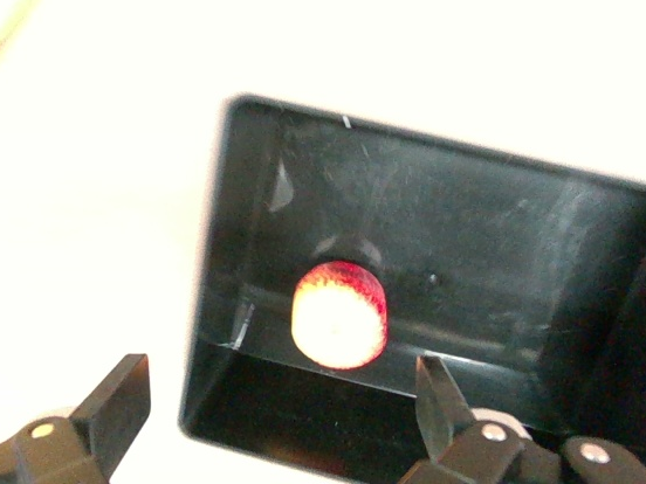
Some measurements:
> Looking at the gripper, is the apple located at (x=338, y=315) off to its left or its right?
Right.
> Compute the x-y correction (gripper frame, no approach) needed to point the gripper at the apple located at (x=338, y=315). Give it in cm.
Right by 2.8 centimetres, down by 2.3 centimetres.
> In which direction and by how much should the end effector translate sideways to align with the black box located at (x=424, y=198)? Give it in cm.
Right by 9.5 centimetres.
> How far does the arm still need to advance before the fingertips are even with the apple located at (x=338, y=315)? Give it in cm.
About 14.2 centimetres.
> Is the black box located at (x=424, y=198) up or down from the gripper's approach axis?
Up.
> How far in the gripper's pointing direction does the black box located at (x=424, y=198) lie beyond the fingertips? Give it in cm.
About 18.6 centimetres.
